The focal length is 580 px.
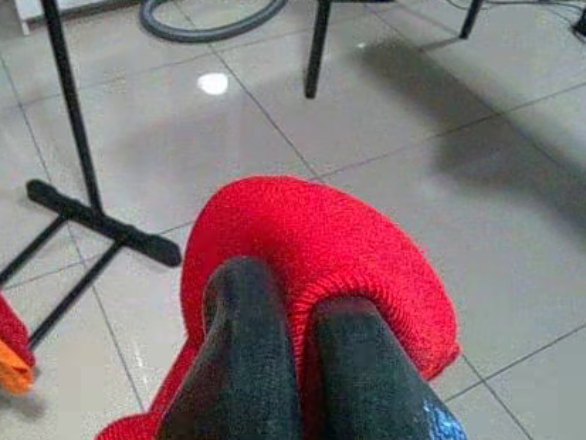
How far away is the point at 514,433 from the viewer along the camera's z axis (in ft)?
2.928

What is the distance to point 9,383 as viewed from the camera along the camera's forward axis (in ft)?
2.283

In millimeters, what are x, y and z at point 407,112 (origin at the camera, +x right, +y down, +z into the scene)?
(250, -234, 1293)

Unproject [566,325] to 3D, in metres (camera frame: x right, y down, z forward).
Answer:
(0.462, 0.180, 1.011)

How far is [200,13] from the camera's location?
143.9 centimetres

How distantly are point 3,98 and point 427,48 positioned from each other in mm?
991

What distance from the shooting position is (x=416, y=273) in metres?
0.097

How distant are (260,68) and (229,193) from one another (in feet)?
4.143

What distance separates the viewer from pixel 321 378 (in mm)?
70

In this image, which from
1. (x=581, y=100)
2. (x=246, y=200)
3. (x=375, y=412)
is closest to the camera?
(x=375, y=412)

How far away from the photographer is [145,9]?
138.9 cm

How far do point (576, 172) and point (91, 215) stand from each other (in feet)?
3.175

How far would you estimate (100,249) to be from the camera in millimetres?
991

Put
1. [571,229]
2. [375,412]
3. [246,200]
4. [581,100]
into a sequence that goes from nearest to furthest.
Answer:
1. [375,412]
2. [246,200]
3. [571,229]
4. [581,100]

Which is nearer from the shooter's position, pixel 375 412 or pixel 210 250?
pixel 375 412

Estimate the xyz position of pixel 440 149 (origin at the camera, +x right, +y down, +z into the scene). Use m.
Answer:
(0.305, -0.146, 1.232)

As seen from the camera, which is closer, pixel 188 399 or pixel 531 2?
pixel 188 399

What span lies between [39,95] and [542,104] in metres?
1.118

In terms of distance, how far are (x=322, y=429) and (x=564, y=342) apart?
1.044 meters

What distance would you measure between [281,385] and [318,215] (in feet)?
0.139

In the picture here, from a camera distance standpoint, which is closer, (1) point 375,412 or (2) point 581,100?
(1) point 375,412

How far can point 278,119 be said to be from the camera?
123.7 centimetres

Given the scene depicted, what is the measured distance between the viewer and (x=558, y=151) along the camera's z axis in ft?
4.136
